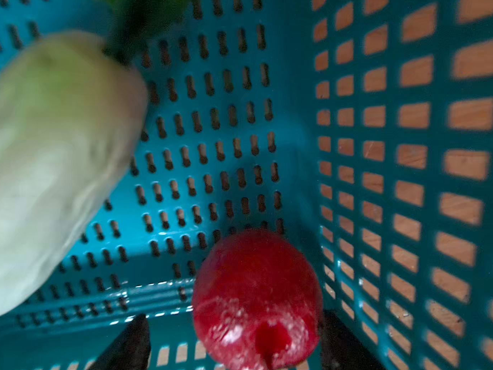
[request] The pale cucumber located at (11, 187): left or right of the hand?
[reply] Left.
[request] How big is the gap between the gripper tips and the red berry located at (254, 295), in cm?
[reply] 1.3 cm.
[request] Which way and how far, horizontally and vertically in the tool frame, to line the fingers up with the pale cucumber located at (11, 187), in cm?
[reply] Left by 7.2 cm, up by 5.2 cm.
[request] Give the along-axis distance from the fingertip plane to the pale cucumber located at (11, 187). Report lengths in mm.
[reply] 9 mm.
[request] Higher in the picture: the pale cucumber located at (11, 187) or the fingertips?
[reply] The pale cucumber located at (11, 187).
